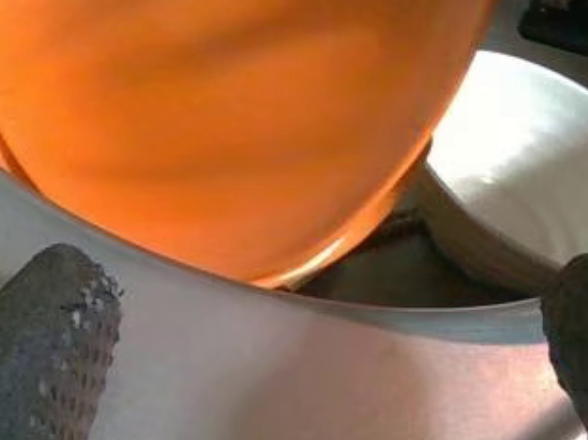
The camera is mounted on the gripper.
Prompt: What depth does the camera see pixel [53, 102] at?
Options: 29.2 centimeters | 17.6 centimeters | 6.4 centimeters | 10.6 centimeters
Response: 29.2 centimeters

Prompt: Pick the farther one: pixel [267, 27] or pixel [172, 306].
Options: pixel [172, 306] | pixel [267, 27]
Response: pixel [267, 27]

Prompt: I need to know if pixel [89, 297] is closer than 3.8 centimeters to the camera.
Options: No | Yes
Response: No

